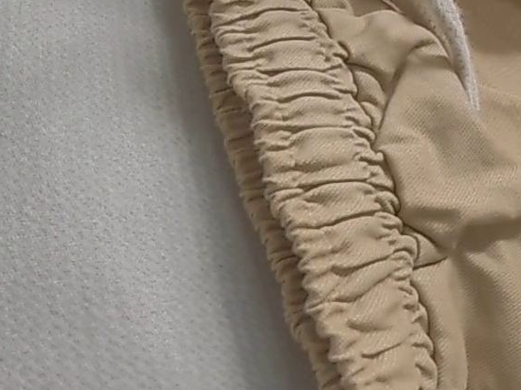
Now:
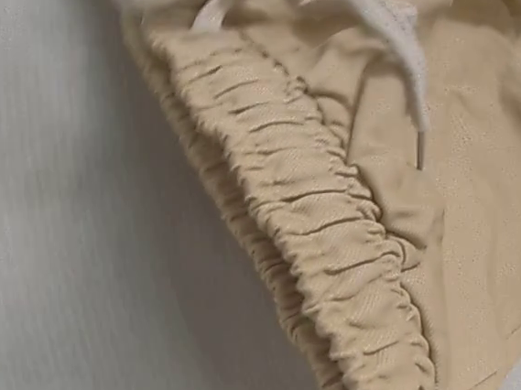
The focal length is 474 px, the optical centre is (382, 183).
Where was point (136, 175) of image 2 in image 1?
out of view
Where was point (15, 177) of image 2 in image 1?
out of view
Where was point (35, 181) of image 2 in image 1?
out of view
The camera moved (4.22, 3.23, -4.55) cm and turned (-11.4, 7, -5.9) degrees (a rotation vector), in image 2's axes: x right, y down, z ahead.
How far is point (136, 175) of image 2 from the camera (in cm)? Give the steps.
Same point in image 1: out of view, so can't triangulate
Estimated depth ~ 13.9 cm
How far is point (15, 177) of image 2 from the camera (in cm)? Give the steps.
Same point in image 1: out of view, so can't triangulate
Estimated depth ~ 11.1 cm
